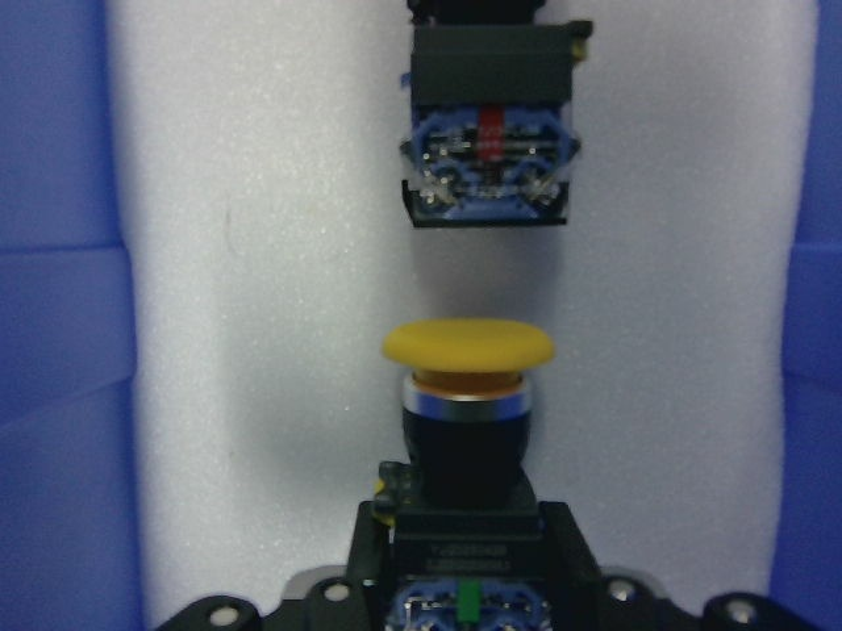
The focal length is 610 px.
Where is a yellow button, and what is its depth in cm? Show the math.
Position in the image: (457, 345)
Opposite edges: (383, 345), (553, 345)
Span in pixels = 553 - 383 = 170 px
Physical span ≈ 4.0 cm
Distance = focal length × physical span / span in pixels = 610 × 4.0 / 170 = 14.4 cm
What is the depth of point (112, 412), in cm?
15.0
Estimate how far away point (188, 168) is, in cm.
15.2
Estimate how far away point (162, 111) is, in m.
0.150
